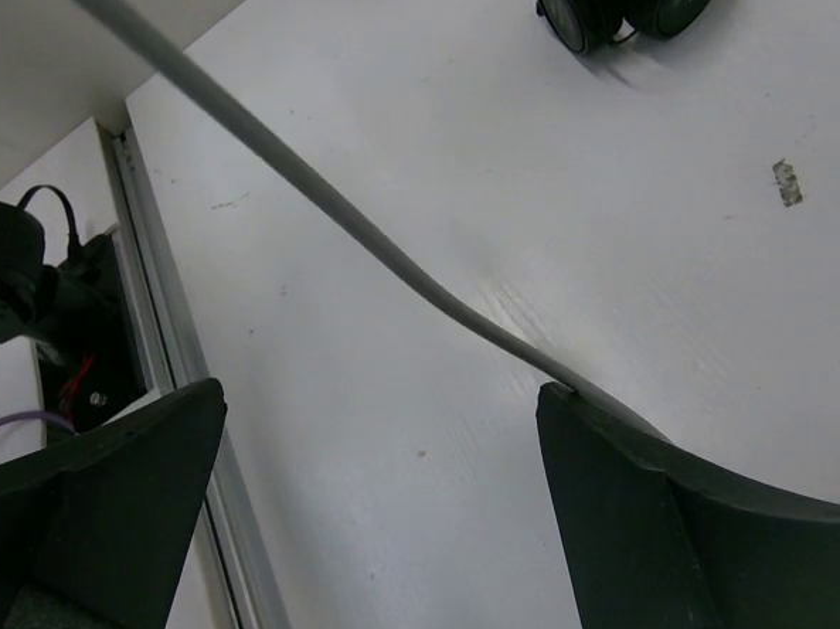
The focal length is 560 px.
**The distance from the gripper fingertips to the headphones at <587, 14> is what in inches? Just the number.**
13.3

